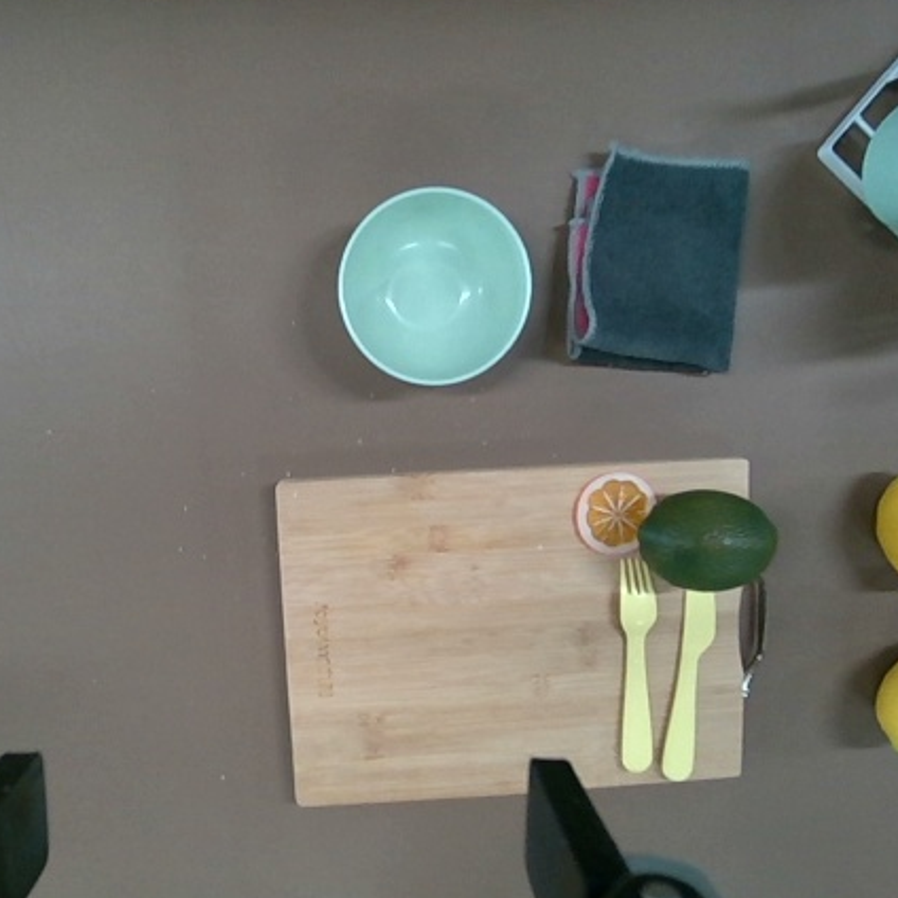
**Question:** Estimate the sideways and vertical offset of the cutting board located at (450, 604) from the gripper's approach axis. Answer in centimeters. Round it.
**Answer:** Right by 9 cm and down by 7 cm.

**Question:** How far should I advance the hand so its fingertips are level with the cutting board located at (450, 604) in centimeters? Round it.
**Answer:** 40 cm.

